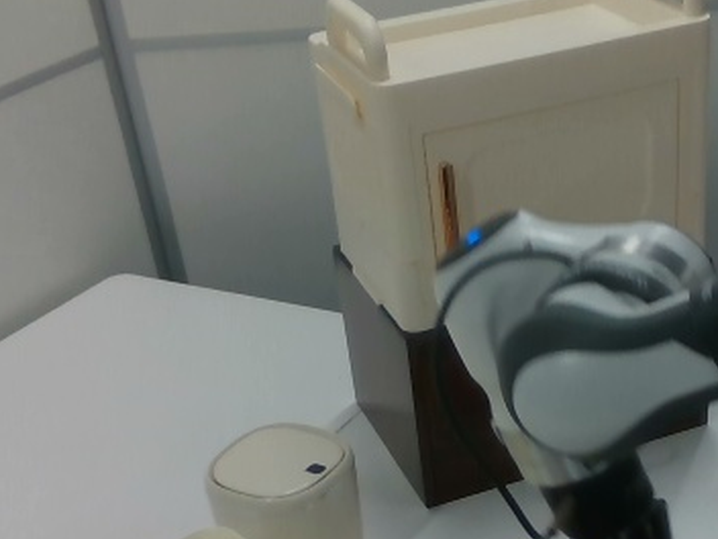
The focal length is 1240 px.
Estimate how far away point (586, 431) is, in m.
0.699
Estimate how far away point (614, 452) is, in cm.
71.7
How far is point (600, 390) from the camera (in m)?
0.683
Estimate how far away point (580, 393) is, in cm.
68.6
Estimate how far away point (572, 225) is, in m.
0.785
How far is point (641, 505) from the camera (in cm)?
86.9
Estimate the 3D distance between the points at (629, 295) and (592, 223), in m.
0.092
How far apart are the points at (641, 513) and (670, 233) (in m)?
0.206
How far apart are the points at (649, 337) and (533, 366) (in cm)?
6.8
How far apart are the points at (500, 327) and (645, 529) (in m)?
0.208
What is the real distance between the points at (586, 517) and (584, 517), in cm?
0.1
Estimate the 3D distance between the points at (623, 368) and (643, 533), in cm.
26.2
